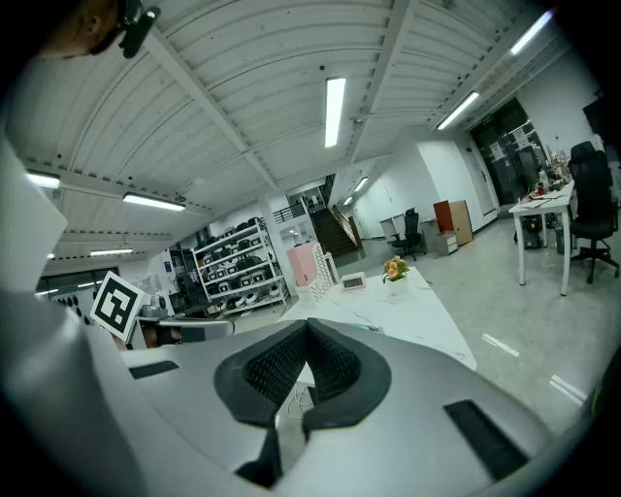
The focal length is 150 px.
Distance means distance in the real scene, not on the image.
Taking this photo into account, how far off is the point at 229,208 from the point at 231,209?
67 millimetres

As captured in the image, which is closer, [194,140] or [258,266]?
[194,140]

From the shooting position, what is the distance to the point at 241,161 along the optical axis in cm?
225.6

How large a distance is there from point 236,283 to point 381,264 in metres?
3.520

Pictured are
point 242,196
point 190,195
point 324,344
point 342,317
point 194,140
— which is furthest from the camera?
point 242,196

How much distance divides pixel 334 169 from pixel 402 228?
7.922 feet

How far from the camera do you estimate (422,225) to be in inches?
109.23

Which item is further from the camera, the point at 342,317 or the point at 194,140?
the point at 194,140

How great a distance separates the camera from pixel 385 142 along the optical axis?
2.939 meters

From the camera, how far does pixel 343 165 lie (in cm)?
339.9

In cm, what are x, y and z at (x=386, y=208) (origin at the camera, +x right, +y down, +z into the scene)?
(246.7, -118.5, 422.5)

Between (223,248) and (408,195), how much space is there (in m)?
4.887

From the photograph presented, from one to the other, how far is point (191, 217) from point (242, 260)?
1851mm

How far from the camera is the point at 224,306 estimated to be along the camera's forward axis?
320.1cm

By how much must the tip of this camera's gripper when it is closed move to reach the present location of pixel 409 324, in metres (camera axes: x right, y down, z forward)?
(0.297, 0.172, 0.233)

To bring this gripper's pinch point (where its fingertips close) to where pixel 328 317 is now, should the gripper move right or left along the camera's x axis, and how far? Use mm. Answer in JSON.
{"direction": "right", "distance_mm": 90}

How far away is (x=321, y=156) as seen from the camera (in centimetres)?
306.4

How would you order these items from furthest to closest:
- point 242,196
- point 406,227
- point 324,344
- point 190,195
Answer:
point 242,196 > point 406,227 > point 190,195 > point 324,344

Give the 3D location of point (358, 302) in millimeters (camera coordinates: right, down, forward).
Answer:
(222, 251, 606)

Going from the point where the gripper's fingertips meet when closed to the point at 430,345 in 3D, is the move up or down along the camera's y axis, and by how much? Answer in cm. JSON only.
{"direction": "down", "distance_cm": 17.4}

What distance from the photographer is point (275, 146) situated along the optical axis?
224.3 centimetres

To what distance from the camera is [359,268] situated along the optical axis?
11.969 feet

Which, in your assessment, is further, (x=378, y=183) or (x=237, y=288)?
(x=378, y=183)

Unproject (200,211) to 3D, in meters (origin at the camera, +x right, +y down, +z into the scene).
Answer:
(-2.654, -0.852, 3.079)

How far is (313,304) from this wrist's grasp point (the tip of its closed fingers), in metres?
0.640

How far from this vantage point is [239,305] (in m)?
3.146

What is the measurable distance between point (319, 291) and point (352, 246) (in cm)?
396.3
